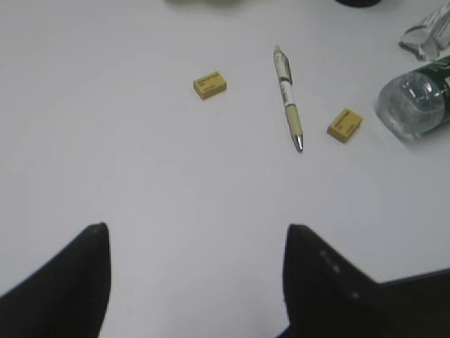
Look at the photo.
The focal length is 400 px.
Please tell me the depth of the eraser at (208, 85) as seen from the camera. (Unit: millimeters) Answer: Roughly 441 millimeters.
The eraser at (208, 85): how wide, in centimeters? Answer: 3 centimeters or so.
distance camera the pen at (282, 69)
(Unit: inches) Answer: Roughly 18 inches from the viewpoint.
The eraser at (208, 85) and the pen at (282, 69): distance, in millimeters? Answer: Roughly 88 millimeters in a straight line.
